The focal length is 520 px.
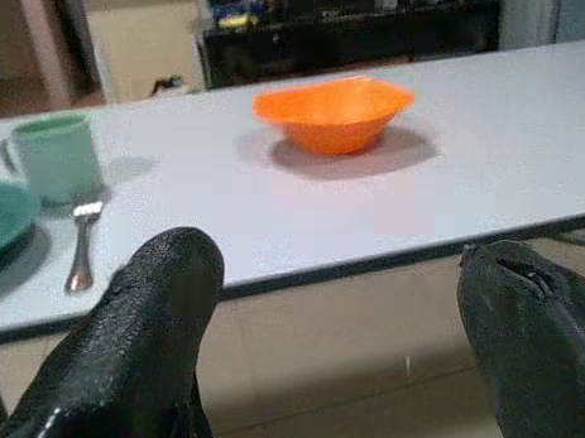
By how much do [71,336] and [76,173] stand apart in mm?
499

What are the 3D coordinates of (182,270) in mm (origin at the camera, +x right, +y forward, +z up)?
(-17, 83, -8)

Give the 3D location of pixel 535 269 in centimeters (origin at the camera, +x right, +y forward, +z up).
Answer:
(3.7, 7.8, -0.8)

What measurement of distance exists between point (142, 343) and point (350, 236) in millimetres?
362

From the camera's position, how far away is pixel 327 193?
1.649 ft

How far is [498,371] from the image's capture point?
8.3cm

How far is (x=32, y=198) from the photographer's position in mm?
471

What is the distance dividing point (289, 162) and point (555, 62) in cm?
61.0

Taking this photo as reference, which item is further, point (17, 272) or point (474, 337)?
point (17, 272)

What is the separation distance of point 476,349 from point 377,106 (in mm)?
588

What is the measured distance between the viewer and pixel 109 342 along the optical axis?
6.3cm

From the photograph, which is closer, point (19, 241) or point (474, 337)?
point (474, 337)

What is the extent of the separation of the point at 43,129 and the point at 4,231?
0.155 metres

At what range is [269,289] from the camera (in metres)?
0.375

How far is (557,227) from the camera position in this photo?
0.415m

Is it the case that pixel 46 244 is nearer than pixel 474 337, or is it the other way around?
pixel 474 337

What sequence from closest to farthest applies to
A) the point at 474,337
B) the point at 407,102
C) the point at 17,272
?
the point at 474,337
the point at 17,272
the point at 407,102

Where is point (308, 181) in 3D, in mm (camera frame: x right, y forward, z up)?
(17, 532, 39)

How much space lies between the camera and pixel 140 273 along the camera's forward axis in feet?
0.255

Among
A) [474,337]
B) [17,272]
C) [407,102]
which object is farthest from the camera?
[407,102]

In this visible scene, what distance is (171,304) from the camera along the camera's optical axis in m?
0.075

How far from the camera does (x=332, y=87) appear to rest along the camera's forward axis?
68.1 centimetres

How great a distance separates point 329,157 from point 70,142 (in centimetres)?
27.3
